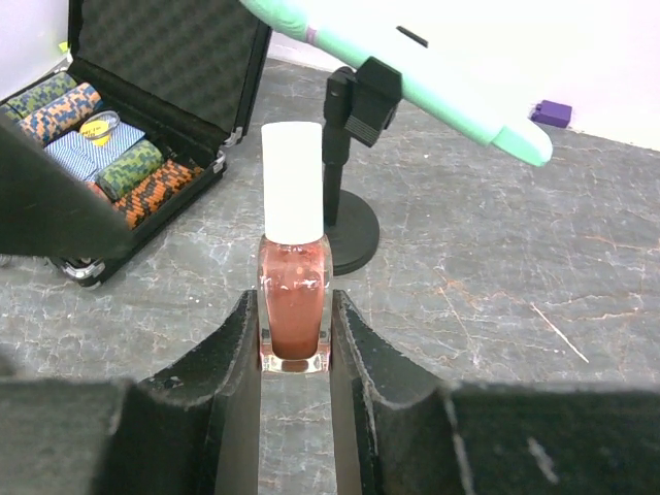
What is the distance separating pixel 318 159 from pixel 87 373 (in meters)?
0.363

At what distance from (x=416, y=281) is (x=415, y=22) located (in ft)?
1.208

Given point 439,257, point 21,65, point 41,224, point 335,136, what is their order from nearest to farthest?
point 41,224 → point 335,136 → point 439,257 → point 21,65

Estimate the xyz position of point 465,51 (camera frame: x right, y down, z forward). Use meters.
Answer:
(0.181, -0.264, 0.609)

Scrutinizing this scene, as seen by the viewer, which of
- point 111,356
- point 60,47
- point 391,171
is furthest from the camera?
point 60,47

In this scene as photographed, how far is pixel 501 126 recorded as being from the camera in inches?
10.92

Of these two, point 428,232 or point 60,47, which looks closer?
point 428,232

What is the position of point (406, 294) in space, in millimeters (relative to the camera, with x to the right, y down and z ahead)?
(75, 46, 446)

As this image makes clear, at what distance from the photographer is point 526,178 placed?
55.0 cm

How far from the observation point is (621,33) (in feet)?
1.759

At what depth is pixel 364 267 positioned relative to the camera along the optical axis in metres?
0.462

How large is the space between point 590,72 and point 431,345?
0.422 metres

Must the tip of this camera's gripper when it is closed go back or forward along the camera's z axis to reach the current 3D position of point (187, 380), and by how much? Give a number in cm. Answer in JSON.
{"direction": "back", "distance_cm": 7.4}

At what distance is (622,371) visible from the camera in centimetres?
41.3

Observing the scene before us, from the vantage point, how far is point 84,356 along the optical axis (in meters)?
0.387

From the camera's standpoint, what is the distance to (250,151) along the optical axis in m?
0.553

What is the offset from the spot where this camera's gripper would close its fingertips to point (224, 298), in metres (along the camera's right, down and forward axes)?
(-0.093, 0.033, 0.281)

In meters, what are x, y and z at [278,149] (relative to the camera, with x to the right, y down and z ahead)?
(-0.013, -0.025, 0.111)

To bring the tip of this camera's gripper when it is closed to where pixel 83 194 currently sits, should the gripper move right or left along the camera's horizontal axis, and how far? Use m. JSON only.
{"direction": "left", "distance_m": 0.070}

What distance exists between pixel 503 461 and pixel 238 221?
0.472 m

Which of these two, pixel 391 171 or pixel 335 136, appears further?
pixel 391 171

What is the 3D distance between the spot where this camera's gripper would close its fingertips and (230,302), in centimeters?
29.5

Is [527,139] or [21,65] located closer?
[527,139]

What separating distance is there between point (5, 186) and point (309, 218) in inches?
3.87

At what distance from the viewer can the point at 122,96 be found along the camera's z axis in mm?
545

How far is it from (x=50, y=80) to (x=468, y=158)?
53.9 cm

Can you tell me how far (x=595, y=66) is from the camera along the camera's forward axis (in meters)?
0.571
